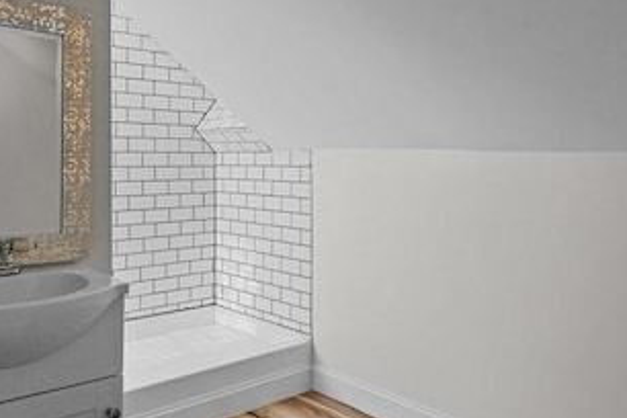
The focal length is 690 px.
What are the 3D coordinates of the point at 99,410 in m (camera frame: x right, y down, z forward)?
(-0.53, 0.49, 1.77)

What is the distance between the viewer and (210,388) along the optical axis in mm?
3266

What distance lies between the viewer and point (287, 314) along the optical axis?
382 cm

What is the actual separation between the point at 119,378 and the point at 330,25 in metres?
1.43

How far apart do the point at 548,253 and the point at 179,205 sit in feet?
7.35

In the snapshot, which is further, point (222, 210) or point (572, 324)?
point (222, 210)

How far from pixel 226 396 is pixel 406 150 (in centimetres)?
142

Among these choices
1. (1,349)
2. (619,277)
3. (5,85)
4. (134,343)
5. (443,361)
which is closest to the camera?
(1,349)

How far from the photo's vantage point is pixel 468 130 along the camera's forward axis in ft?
8.73

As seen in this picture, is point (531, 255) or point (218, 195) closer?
point (531, 255)

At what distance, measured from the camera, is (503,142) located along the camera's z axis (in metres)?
2.62

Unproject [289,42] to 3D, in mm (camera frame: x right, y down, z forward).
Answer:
(-96, -691, 2773)

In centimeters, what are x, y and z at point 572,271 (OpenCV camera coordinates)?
(94, 22, 251)

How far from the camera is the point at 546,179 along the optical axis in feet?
8.40

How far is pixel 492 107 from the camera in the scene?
2.44m

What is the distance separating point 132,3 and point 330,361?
6.80ft

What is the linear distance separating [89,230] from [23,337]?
1.80 ft

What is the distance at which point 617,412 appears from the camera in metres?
2.44

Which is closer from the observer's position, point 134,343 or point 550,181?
point 550,181

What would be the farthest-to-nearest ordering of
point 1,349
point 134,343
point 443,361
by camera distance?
point 134,343 → point 443,361 → point 1,349

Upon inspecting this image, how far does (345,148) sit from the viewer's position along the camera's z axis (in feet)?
11.1

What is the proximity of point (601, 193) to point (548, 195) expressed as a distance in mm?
210

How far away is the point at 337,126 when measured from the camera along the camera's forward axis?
126 inches
